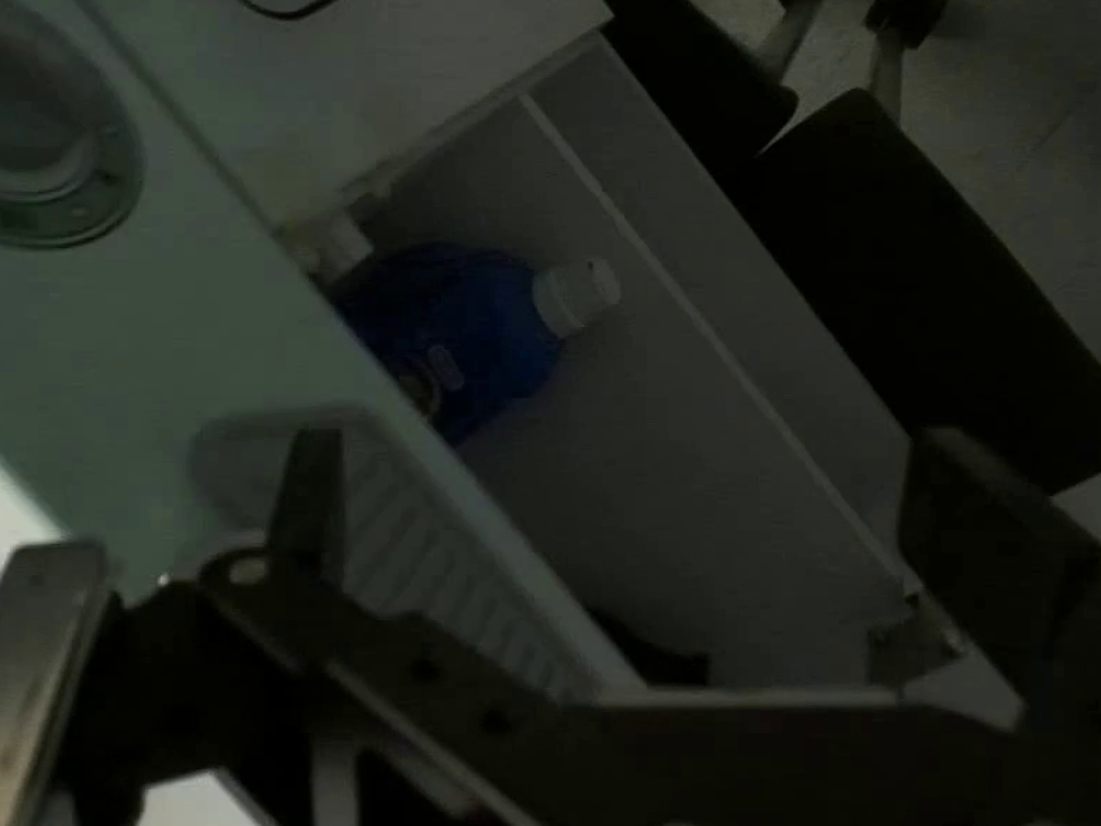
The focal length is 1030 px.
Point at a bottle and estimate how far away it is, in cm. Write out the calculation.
Position in the image: (465, 320)
Edges: (435, 244), (547, 376)
Apparent size = sqrt((547 - 435)**2 + (376 - 244)**2) = 173 px
Actual size ~ 6.7 cm
Distance = focal length * actual size / apparent size = 1030 * 6.7 / 173 = 39.9 cm
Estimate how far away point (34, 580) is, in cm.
10.9
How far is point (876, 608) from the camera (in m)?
0.378
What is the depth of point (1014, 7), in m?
0.845
